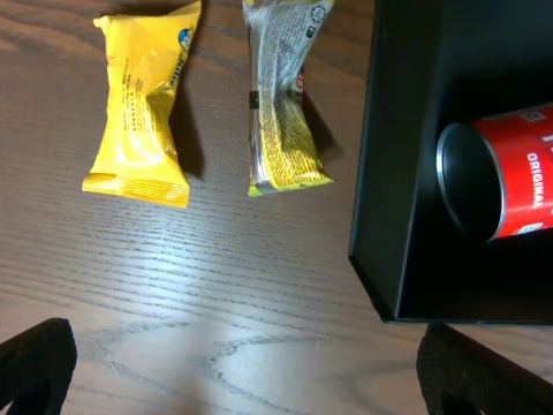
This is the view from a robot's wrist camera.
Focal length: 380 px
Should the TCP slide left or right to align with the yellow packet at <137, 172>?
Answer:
Left
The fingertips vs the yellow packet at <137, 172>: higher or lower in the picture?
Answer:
Lower
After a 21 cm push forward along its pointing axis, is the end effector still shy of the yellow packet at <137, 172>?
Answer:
No
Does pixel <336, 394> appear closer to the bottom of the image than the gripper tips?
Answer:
Yes
